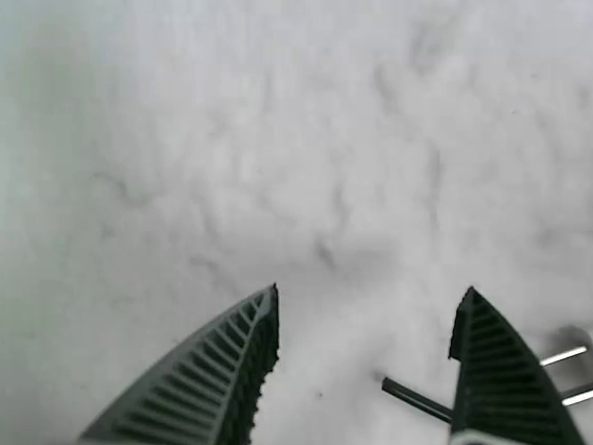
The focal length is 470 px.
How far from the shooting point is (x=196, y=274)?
0.478 ft

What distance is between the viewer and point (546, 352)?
0.13 m

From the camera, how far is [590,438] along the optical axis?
0.433 ft

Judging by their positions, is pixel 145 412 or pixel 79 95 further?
pixel 79 95

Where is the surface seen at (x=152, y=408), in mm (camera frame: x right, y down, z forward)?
(-26, 33, 86)

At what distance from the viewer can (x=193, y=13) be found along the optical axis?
0.14m

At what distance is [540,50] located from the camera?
129 mm

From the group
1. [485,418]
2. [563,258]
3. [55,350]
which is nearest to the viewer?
[485,418]

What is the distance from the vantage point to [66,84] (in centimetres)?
14.8

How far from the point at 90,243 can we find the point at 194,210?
3.6 centimetres

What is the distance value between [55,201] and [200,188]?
48 mm

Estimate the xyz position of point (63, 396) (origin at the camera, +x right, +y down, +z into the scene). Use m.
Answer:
(-0.075, 0.055, 0.154)

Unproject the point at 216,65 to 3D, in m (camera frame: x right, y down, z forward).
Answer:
(-0.024, -0.047, 0.141)

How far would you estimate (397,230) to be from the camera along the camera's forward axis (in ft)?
0.45

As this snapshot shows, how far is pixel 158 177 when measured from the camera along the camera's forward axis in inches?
5.73

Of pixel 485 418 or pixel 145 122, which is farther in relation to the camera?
pixel 145 122

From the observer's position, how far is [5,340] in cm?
15.6

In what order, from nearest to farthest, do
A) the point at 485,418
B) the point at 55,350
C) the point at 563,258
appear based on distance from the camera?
the point at 485,418 → the point at 563,258 → the point at 55,350

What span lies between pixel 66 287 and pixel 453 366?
120mm

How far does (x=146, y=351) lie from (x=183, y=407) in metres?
0.07

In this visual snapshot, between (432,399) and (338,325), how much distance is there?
0.03m

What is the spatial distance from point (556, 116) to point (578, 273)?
43 mm
